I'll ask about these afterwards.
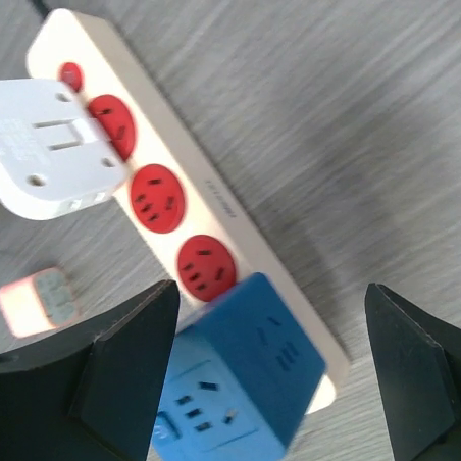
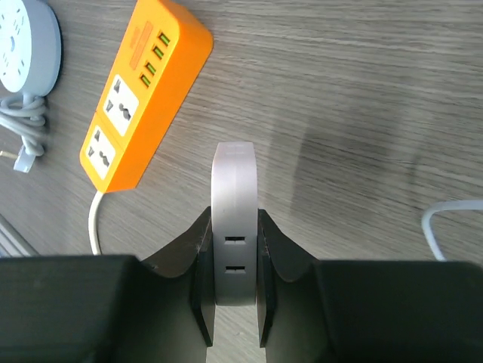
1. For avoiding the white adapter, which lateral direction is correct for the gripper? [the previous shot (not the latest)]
Right
